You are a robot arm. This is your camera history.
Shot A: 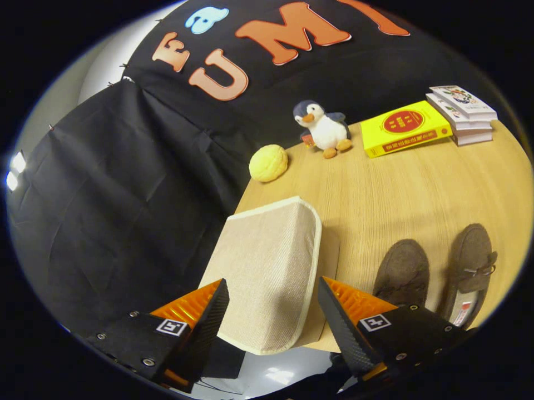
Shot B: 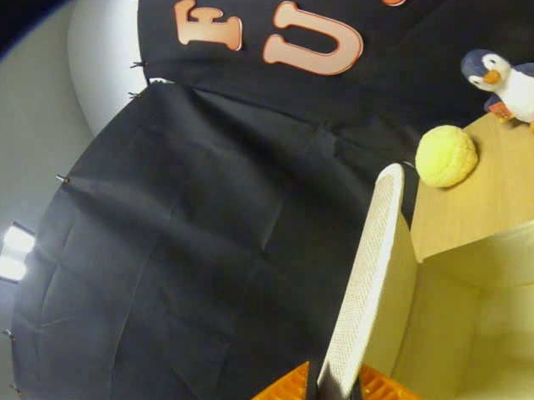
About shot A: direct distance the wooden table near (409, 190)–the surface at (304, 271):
33 centimetres
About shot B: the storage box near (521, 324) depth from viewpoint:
21 centimetres
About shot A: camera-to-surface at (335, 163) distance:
56 centimetres
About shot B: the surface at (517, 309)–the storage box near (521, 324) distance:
3 centimetres
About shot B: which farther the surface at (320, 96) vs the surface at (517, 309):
the surface at (320, 96)
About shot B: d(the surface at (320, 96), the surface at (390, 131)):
33 centimetres
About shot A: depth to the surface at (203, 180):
117 centimetres
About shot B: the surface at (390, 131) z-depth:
105 centimetres
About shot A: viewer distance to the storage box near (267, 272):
24 centimetres
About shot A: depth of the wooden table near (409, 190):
33 centimetres
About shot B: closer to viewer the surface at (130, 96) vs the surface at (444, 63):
the surface at (444, 63)
